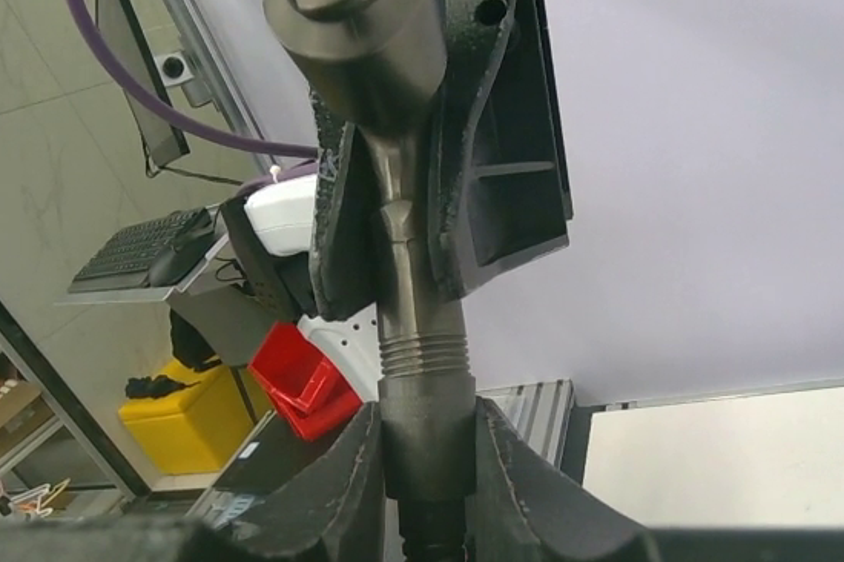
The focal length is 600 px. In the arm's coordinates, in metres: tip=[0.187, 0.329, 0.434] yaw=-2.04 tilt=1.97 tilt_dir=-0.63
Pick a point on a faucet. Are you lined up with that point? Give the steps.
Faucet: pixel (355, 31)
Where the gripper would land, going straight down: (433, 409)
Offset right in the image ≈ 0.018 m (as if seen from straight overhead; perspective puts the point's pixel left of the landing spot)
Offset up in the image ≈ -0.019 m (as if seen from straight overhead; perspective puts the point's pixel above the landing spot)
Image right, in the arm's axes = (cos(yaw), sin(yaw)) = (cos(-2.04), sin(-2.04)) = (-0.452, -0.892)
Image up, in the arm's axes = (-sin(yaw), cos(yaw)) = (0.892, -0.452)
Move = offset right * image right + offset up * image up = 0.018 * (-0.452, -0.892) + (-0.019) * (0.892, -0.452) = (-0.025, -0.007) m
Target = tip + move = (0.187, 0.329) + (-0.025, -0.007) = (0.162, 0.322) m
Length of the move = sqrt((-0.025)^2 + (-0.007)^2) = 0.026 m
Lined up (within 0.02 m)? 0.026 >= 0.02, so no
